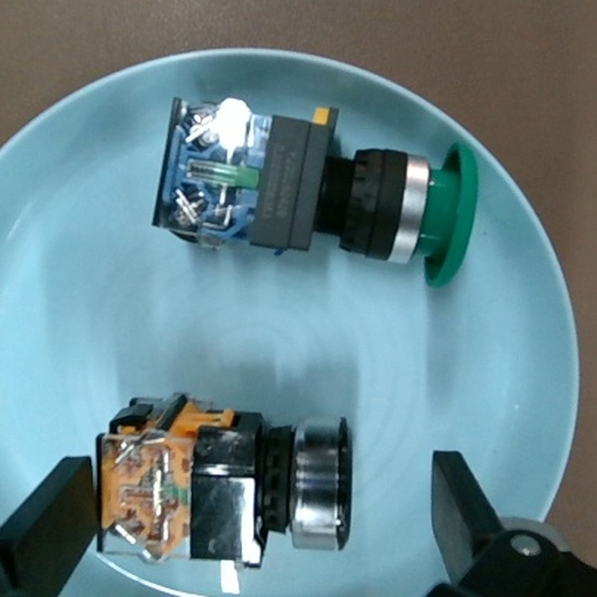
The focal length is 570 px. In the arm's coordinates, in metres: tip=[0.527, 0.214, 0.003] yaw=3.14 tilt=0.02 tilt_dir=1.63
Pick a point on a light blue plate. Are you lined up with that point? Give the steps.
Light blue plate: pixel (64, 308)
Going straight down, the gripper lands at: (266, 465)
Error right in the picture ≈ -0.061 m
Error up in the picture ≈ 0.045 m
Picture right, in the arm's axes = (cos(yaw), sin(yaw)) = (cos(3.14), sin(3.14)) = (-1.000, 0.002)
Picture up, in the arm's axes = (-sin(yaw), cos(yaw)) = (-0.002, -1.000)
Move = error right * picture right + error up * picture up = -0.061 * (-1.000, 0.002) + 0.045 * (-0.002, -1.000) = (0.061, -0.045) m
New position = tip + move = (0.527, 0.214) + (0.061, -0.045) = (0.588, 0.169) m
Distance to move = sqrt(0.061^2 + (-0.045)^2) = 0.076 m
Lined up (within 0.02 m)? 0.076 >= 0.02, so no
